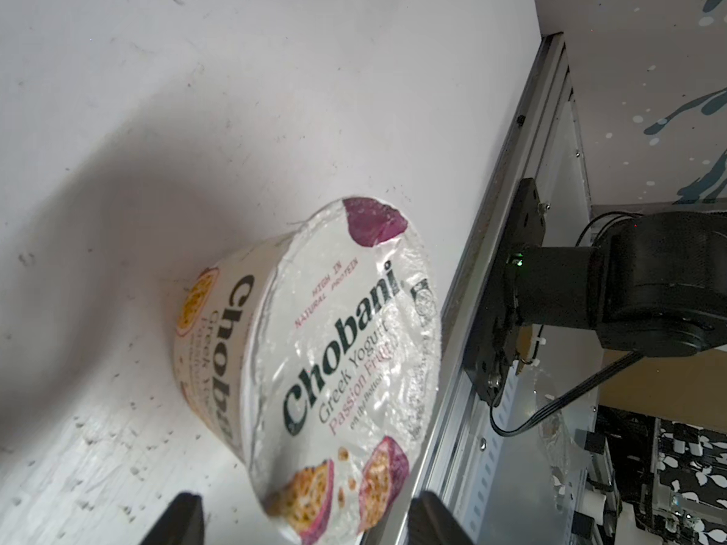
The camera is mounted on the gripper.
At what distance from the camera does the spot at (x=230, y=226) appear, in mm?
146

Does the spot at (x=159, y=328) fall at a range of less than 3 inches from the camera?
No.

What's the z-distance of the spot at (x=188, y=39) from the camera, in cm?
12.9

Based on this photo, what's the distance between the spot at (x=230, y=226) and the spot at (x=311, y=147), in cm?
5.5

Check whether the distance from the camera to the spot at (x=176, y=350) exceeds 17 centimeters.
No.

